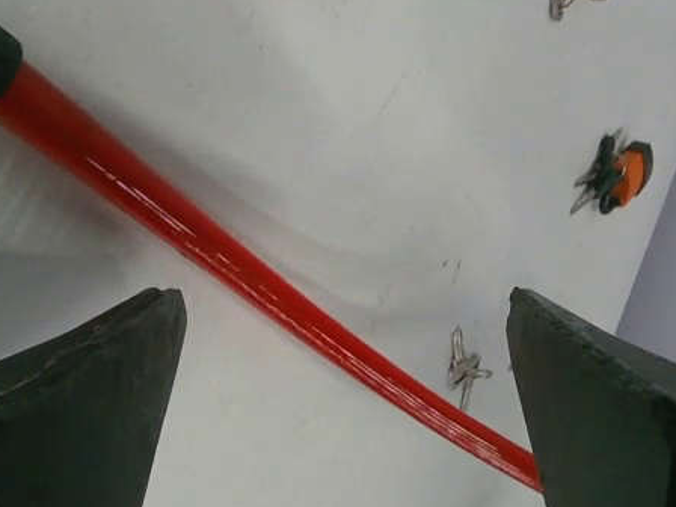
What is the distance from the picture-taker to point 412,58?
0.228 m

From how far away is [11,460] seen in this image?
77 millimetres

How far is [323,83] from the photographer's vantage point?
0.637 feet

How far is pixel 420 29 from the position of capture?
227 millimetres

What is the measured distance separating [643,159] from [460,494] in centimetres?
30.8

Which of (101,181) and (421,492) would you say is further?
(421,492)

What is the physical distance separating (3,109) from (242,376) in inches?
4.71

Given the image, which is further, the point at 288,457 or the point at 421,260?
the point at 421,260

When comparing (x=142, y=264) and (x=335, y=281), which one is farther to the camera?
(x=335, y=281)

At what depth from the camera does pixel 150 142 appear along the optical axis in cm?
15.1

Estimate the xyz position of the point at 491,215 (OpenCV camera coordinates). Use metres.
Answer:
(0.085, -0.022, 0.329)

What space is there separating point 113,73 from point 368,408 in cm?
19.9

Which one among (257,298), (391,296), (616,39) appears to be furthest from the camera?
(616,39)

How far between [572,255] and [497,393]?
0.133 metres

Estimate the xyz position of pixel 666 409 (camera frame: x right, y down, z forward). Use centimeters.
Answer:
(4.2, 2.0, 7.6)

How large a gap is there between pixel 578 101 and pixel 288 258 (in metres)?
0.272

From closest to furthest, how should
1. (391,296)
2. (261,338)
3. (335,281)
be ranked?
(261,338) → (335,281) → (391,296)

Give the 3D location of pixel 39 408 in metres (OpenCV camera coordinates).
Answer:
(-0.042, 0.022, 0.084)

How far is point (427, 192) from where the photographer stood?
268mm

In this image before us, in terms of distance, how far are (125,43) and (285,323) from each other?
0.101 m

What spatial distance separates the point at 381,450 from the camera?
309 mm

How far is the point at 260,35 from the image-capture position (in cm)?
16.8

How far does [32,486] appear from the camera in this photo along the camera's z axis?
0.082 m
